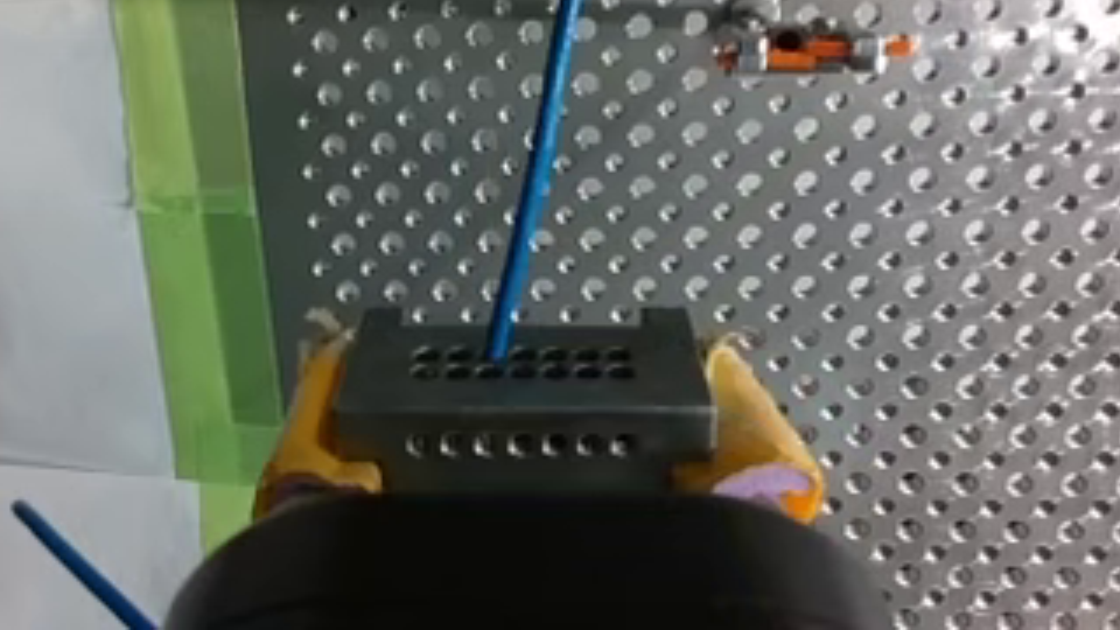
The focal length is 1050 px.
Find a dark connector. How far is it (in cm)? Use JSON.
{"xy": [523, 383], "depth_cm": 11.8}
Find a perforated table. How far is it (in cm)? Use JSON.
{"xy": [985, 316], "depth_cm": 39.4}
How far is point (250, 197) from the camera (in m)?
0.421
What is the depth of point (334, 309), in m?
0.428
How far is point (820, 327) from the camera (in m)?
0.404
